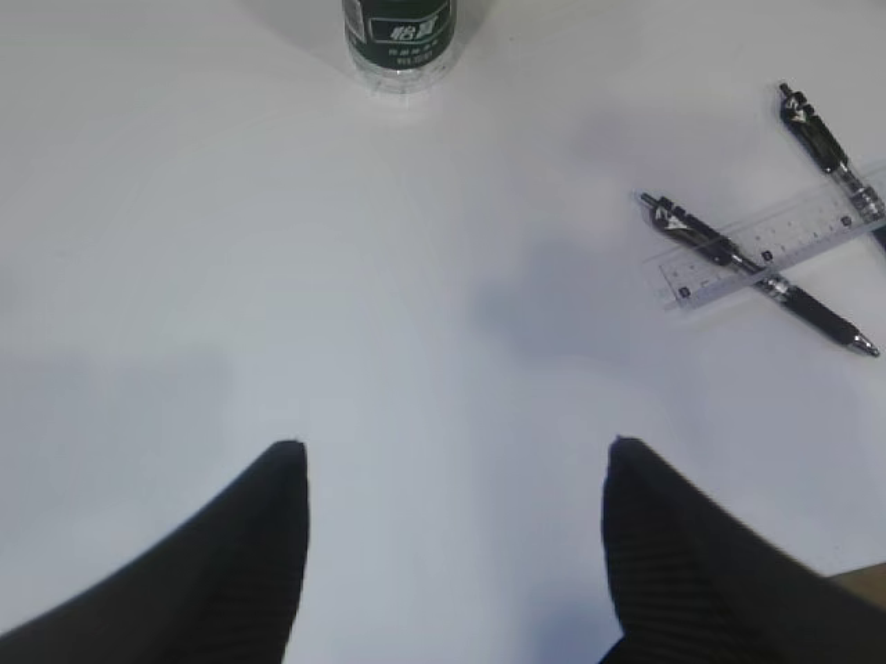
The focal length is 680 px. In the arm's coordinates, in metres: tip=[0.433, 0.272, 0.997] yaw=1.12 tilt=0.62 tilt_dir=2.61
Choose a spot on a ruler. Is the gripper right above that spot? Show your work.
Ruler: pixel (774, 242)
Going straight down, the gripper lands at: (423, 484)
Gap right in the image ≈ 0.190 m
Gap up in the image ≈ 0.130 m
Image right, in the arm's axes = (cos(yaw), sin(yaw)) = (cos(1.12), sin(1.12)) = (0.436, 0.900)
Image up, in the arm's axes = (-sin(yaw), cos(yaw)) = (-0.900, 0.436)
Move = gap right × image right + gap up × image up = 0.190 × (0.436, 0.900) + 0.130 × (-0.900, 0.436) = (-0.034, 0.228) m
New position = tip + move = (0.433, 0.272) + (-0.034, 0.228) = (0.399, 0.500) m
Length of the move = √((-0.034)² + 0.228²) = 0.231 m
Lined up (within 0.02 m)? 0.231 ≥ 0.02, so no
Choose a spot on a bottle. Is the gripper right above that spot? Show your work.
Bottle: pixel (399, 35)
Going straight down, the gripper lands at: (423, 484)
Gap right in the image ≈ -0.016 m
Gap up in the image ≈ 0.213 m
Image right, in the arm's axes = (cos(yaw), sin(yaw)) = (cos(1.12), sin(1.12)) = (0.436, 0.900)
Image up, in the arm's axes = (-sin(yaw), cos(yaw)) = (-0.900, 0.436)
Move = gap right × image right + gap up × image up = -0.016 × (0.436, 0.900) + 0.213 × (-0.900, 0.436) = (-0.199, 0.078) m
New position = tip + move = (0.433, 0.272) + (-0.199, 0.078) = (0.234, 0.350) m
Length of the move = √((-0.199)² + 0.078²) = 0.214 m
Lined up (within 0.02 m)? 0.214 ≥ 0.02, so no
